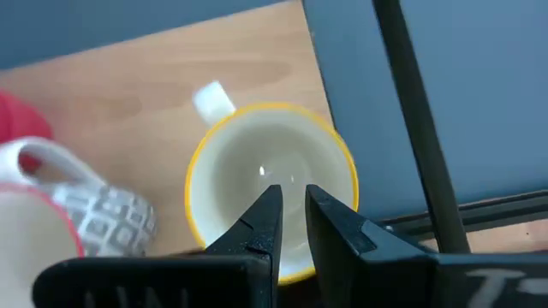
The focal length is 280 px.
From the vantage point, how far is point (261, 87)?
9.62 inches

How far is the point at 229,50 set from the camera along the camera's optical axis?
0.808 ft

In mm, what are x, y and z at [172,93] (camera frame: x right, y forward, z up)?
(-88, 245, 53)

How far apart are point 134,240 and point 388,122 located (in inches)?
9.98

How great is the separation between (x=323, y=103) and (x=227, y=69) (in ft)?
0.292

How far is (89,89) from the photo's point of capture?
0.801ft

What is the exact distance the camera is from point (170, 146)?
241 millimetres

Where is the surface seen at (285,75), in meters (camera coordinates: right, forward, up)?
(0.011, 0.244, 0.069)

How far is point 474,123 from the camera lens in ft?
0.937

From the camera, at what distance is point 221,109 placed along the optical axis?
0.799 feet

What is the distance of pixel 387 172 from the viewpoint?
28.7cm

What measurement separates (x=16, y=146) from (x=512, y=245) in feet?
1.355

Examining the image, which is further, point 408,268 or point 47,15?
point 47,15

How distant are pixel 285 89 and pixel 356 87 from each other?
8.9 centimetres

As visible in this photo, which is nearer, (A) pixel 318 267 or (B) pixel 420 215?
(A) pixel 318 267

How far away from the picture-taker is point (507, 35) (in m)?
0.286

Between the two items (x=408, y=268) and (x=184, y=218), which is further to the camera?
(x=184, y=218)
